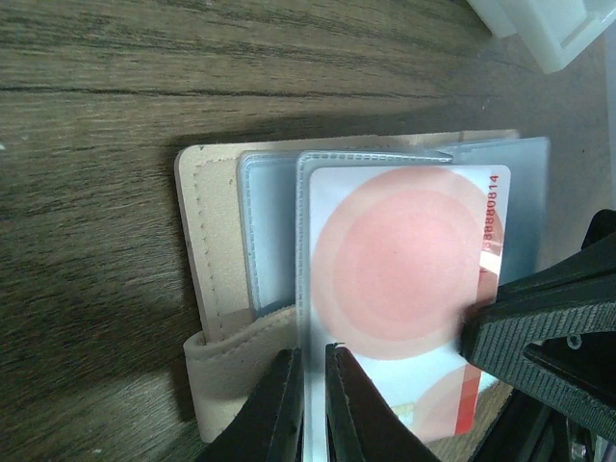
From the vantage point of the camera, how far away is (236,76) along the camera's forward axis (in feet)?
0.31

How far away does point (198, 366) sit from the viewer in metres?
0.08

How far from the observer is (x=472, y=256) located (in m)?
0.10

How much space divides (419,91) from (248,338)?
125mm

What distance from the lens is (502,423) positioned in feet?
0.74

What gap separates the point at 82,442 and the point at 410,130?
0.14 meters

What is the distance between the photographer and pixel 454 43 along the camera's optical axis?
0.18 meters

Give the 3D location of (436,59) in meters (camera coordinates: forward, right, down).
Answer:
(0.169, 0.056, -0.079)

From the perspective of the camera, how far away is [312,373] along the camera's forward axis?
0.315 feet

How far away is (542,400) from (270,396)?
8.4cm

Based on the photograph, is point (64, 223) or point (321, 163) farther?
point (321, 163)

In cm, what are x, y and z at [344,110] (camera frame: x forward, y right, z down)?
(12.4, 1.1, -4.1)

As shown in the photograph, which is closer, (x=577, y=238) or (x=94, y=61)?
(x=94, y=61)

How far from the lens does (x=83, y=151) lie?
71 mm

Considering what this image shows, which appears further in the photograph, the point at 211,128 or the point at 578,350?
the point at 578,350

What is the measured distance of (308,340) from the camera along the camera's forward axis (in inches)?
3.71

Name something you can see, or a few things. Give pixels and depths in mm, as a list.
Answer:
- credit card [395, 279]: 99 mm
- card holder [207, 241]: 84 mm
- tabletop [96, 144]: 73 mm

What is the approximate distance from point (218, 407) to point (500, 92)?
0.756ft
